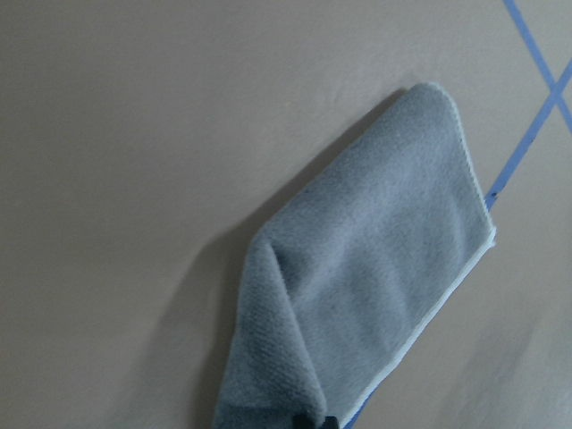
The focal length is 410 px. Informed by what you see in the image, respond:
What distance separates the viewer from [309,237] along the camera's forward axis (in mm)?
199

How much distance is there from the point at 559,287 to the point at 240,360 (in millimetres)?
280

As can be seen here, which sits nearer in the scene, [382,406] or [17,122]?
[17,122]

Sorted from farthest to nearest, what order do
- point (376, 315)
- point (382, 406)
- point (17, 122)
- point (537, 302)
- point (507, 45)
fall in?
point (537, 302), point (507, 45), point (382, 406), point (376, 315), point (17, 122)

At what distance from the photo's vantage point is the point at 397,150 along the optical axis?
8.82 inches

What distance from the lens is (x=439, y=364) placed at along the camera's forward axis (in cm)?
26.8

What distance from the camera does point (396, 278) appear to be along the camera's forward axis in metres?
0.232

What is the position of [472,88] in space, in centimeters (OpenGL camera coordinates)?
(12.3, 8.5, -27.4)

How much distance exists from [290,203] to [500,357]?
0.685 ft

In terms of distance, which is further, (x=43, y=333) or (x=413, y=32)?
(x=413, y=32)

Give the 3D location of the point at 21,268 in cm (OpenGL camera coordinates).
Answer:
(-10.3, -2.0, -16.0)

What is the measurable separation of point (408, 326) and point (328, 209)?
0.091 metres

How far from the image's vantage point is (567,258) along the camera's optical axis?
33.4cm

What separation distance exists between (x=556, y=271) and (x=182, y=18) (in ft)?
1.064

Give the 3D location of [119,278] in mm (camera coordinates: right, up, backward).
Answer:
(-71, -27, -177)

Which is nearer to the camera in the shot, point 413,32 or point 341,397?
point 341,397

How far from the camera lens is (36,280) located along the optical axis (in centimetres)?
16.3

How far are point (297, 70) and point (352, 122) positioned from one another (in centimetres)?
4.3

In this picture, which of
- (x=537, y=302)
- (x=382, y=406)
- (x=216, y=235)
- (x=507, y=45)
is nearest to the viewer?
(x=216, y=235)

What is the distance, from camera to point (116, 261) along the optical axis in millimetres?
176

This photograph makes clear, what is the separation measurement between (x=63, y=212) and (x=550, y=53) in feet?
1.141

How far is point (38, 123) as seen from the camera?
0.529 ft

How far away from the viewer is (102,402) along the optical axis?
175 mm
